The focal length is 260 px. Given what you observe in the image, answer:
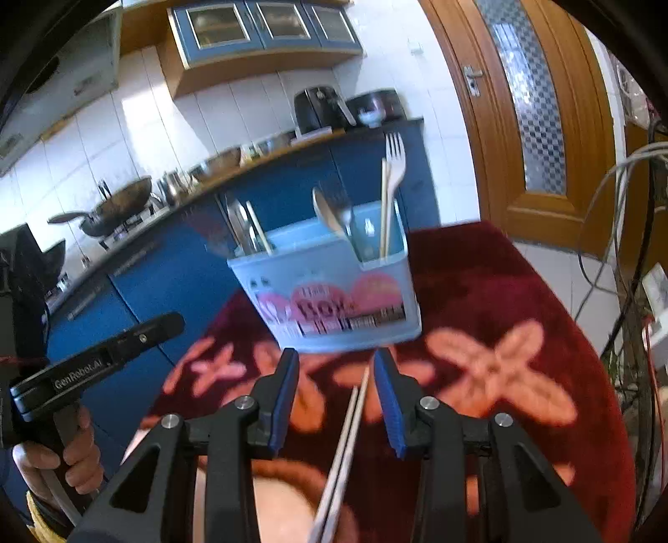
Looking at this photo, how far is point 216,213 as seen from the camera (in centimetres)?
65.4

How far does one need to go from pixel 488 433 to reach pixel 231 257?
28.3 centimetres

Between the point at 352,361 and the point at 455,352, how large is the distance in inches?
4.45

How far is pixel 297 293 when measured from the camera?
26.4 cm

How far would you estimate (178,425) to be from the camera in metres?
0.063

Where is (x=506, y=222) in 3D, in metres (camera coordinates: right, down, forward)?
(1.016, -0.399, 1.234)

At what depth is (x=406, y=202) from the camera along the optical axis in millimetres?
1270

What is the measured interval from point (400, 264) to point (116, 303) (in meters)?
0.697

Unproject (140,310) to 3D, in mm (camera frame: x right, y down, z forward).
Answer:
(-530, 55, 551)

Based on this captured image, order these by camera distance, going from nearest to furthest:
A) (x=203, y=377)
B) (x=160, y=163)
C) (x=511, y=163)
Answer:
(x=203, y=377), (x=160, y=163), (x=511, y=163)

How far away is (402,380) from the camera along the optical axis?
0.309ft

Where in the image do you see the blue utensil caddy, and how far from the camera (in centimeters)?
[330, 293], 25.8 centimeters

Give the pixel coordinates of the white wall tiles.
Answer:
(138,138)

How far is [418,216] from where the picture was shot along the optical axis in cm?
138.2

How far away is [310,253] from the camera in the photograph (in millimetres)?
236

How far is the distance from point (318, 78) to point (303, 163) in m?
1.058

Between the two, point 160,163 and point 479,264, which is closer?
point 479,264

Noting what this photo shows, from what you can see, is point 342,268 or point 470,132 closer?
point 342,268

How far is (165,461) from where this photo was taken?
0.158 ft
